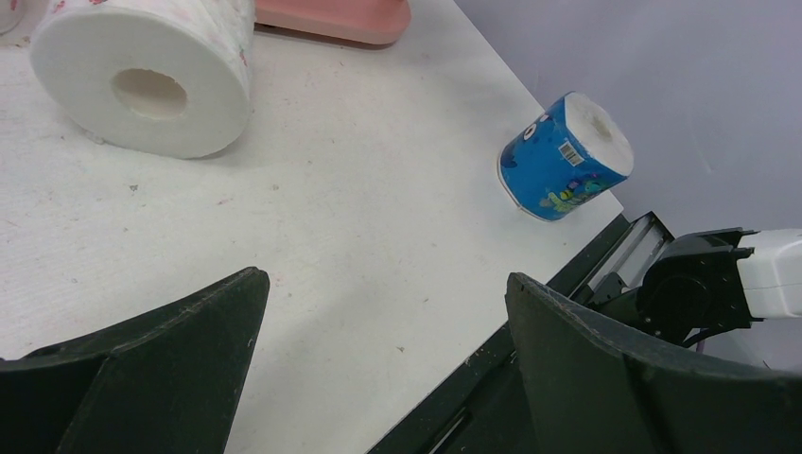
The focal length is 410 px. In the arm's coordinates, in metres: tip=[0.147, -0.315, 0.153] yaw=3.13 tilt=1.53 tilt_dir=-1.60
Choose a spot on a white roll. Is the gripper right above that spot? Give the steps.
White roll: pixel (140, 61)
Going straight down, the gripper lands at: (273, 378)
Error right in the image ≈ -0.123 m
Error up in the image ≈ 0.128 m
Image right, in the arm's axes = (cos(yaw), sin(yaw)) = (cos(3.13), sin(3.13)) = (-1.000, 0.012)
Image up, in the arm's axes = (-sin(yaw), cos(yaw)) = (-0.012, -1.000)
Move = error right · image right + error up · image up = -0.123 · (-1.000, 0.012) + 0.128 · (-0.012, -1.000) = (0.121, -0.129) m
New position = tip + move = (0.147, -0.315) + (0.121, -0.129) = (0.268, -0.444) m
Distance to move = √(0.121² + (-0.129)²) = 0.177 m
Lined up (within 0.02 m)? 0.177 ≥ 0.02, so no
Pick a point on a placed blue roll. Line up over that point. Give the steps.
Placed blue roll: pixel (566, 160)
Going straight down, the gripper lands at: (273, 378)
Error right in the image ≈ 0.223 m
Error up in the image ≈ 0.228 m
Image right, in the arm's axes = (cos(yaw), sin(yaw)) = (cos(3.13), sin(3.13)) = (-1.000, 0.012)
Image up, in the arm's axes = (-sin(yaw), cos(yaw)) = (-0.012, -1.000)
Move = error right · image right + error up · image up = 0.223 · (-1.000, 0.012) + 0.228 · (-0.012, -1.000) = (-0.226, -0.225) m
New position = tip + move = (0.147, -0.315) + (-0.226, -0.225) = (-0.079, -0.540) m
Distance to move = √((-0.226)² + (-0.225)²) = 0.319 m
Lined up already (within 0.02 m)? 0.319 ≥ 0.02, so no
